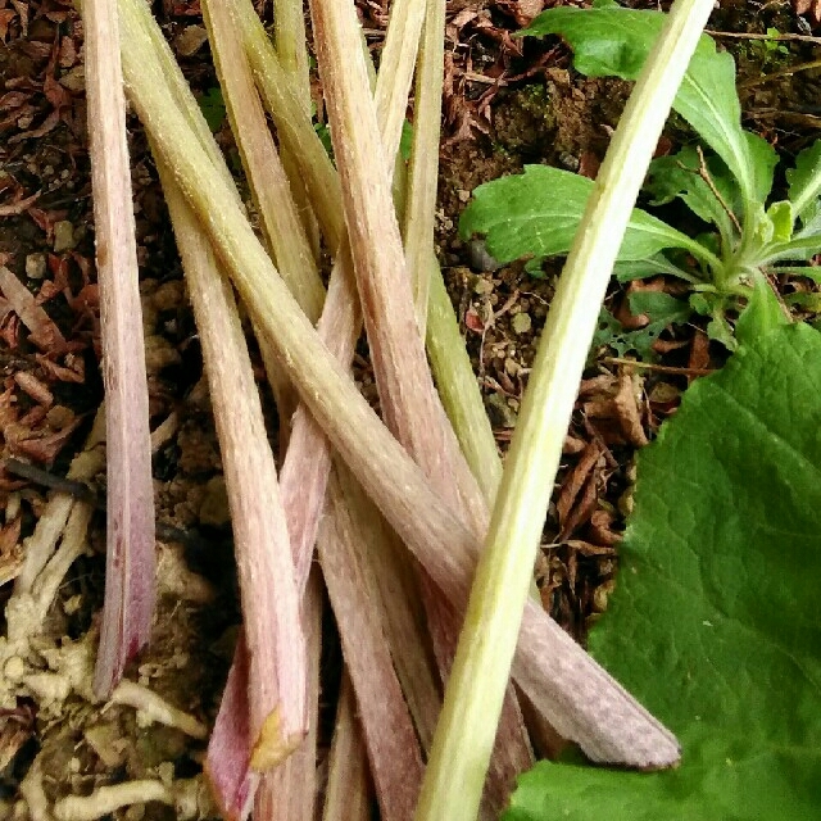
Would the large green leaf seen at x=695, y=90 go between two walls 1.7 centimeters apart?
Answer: No.
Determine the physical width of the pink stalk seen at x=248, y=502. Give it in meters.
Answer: 0.016 meters.
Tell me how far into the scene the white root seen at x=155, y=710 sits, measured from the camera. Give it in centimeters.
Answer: 52.7 centimeters.
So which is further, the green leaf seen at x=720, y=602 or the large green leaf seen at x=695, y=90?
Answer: The large green leaf.
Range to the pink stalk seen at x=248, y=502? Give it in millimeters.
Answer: 497 millimeters.
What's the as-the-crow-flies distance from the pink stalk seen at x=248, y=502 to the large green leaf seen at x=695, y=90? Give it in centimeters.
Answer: 28.1 centimeters.
